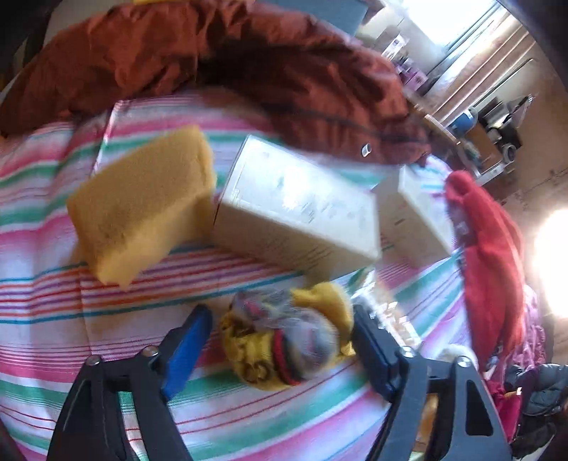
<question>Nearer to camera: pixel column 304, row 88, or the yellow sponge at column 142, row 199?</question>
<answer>yellow sponge at column 142, row 199</answer>
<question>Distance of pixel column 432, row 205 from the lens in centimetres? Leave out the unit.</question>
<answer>18.6</answer>
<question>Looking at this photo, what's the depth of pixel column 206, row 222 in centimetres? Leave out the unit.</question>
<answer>11.3</answer>
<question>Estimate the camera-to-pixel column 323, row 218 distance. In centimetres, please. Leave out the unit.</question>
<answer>11.5</answer>
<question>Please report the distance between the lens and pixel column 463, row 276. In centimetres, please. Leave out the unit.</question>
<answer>26.6</answer>
